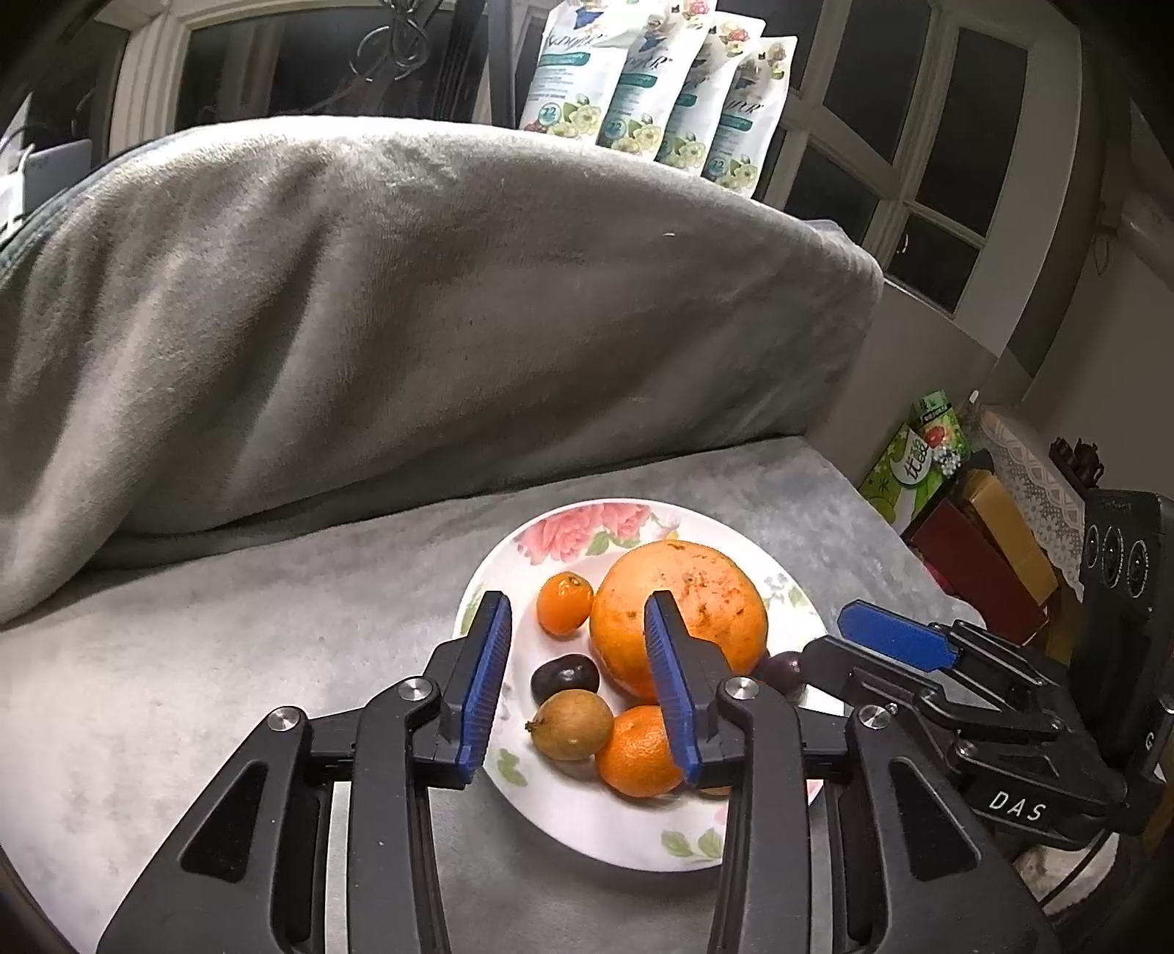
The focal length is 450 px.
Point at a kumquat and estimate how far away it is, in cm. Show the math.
Pixel: (563, 602)
Edges: (543, 585), (583, 622)
Apparent size = √((583 - 543)² + (622 - 585)²) = 54 px
True size ≈ 2.3 cm
Depth = focal length × true size / apparent size = 450 × 2.3 / 54 = 19.2 cm
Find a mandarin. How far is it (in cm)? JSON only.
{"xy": [639, 753], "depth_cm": 13.7}
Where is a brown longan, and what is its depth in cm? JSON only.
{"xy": [573, 725], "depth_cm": 13.6}
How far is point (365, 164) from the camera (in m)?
0.118
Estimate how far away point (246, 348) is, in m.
0.132
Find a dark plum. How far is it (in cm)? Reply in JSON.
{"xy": [563, 677], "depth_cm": 16.4}
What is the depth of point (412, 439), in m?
0.204
